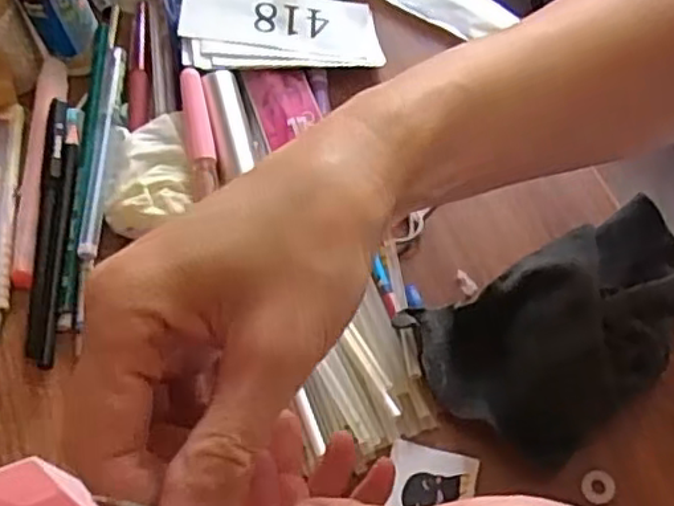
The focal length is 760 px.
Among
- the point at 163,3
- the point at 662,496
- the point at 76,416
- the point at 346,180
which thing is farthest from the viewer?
the point at 163,3

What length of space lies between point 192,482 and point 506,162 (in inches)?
6.18

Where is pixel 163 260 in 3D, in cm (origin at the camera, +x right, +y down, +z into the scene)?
(-4.5, 0.2, 19.8)

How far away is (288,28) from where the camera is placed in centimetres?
45.3

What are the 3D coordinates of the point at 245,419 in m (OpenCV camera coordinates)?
(-0.023, 0.042, 0.192)

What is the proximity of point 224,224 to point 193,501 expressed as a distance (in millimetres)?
71

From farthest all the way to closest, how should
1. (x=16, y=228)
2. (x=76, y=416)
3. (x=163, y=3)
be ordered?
(x=163, y=3), (x=16, y=228), (x=76, y=416)

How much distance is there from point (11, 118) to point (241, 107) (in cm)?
12.9

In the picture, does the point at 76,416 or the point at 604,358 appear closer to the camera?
the point at 76,416

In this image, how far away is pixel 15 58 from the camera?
451 millimetres

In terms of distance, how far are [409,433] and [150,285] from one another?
0.641 ft

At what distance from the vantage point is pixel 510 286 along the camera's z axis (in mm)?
360

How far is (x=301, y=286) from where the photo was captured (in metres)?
0.200

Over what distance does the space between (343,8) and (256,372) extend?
325 millimetres

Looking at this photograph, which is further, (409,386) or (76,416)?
(409,386)

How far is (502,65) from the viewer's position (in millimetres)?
254

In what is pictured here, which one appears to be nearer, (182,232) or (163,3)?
(182,232)

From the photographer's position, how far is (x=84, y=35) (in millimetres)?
453

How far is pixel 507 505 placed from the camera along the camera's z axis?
0.760ft

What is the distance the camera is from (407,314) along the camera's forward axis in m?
0.362

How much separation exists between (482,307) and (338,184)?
165 millimetres

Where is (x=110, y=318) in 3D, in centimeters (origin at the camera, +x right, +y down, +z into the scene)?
(-5.7, 1.7, 19.4)

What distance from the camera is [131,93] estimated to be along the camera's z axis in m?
0.449
